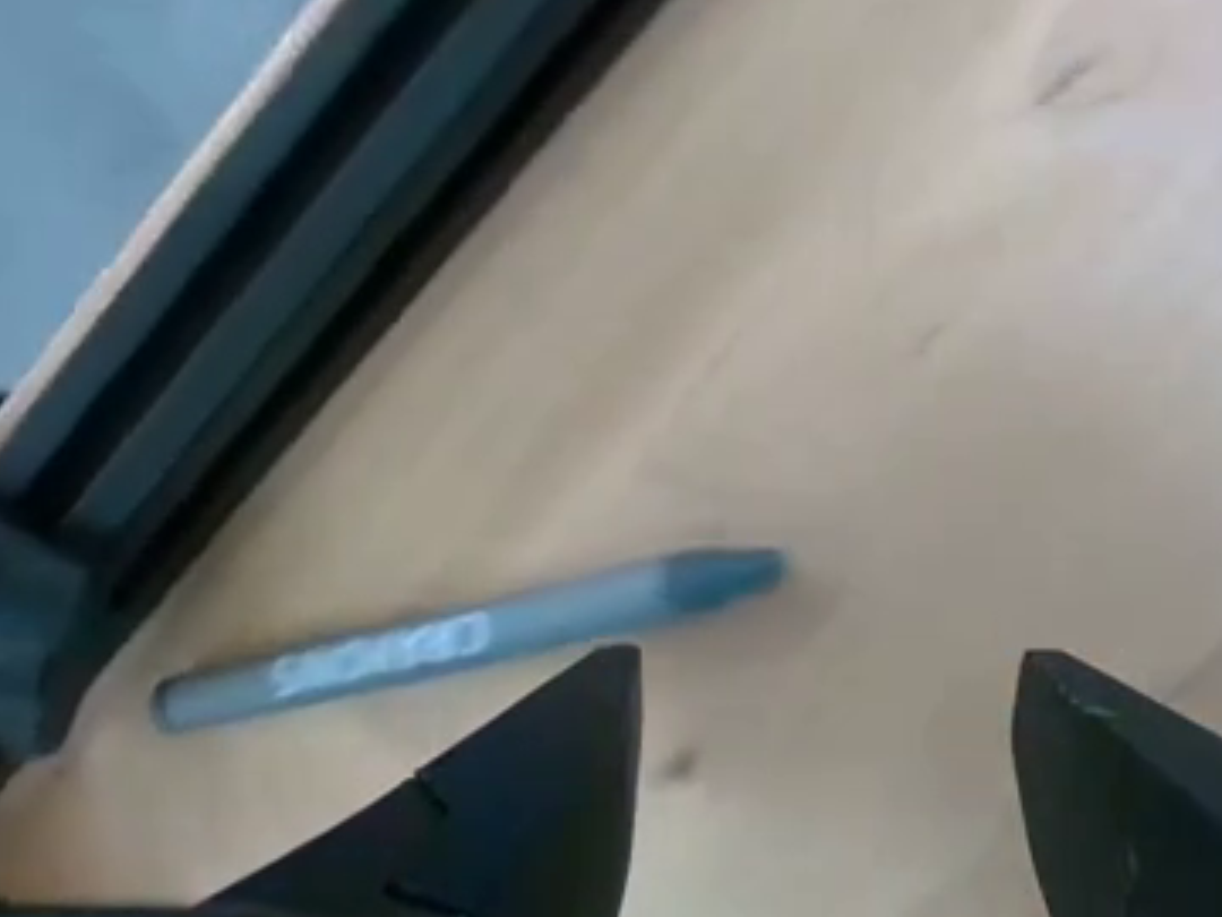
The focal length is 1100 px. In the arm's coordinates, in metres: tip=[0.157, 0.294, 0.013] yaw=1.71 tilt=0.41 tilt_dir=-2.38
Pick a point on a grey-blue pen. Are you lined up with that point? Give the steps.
Grey-blue pen: at (646, 596)
Spot straight below the gripper: (871, 662)
Error right in the picture ≈ -0.026 m
Error up in the picture ≈ 0.008 m
Picture right, in the arm's axes = (cos(yaw), sin(yaw)) = (cos(1.71), sin(1.71)) = (-0.139, 0.990)
Picture up, in the arm's axes = (-sin(yaw), cos(yaw)) = (-0.990, -0.139)
Move = error right * picture right + error up * picture up = -0.026 * (-0.139, 0.990) + 0.008 * (-0.990, -0.139) = (-0.004, -0.027) m
Goal = tip + move = (0.157, 0.294) + (-0.004, -0.027) = (0.153, 0.267) m
Distance to move = sqrt((-0.004)^2 + (-0.027)^2) = 0.027 m
Lined up (within 0.02 m)? 0.027 >= 0.02, so no
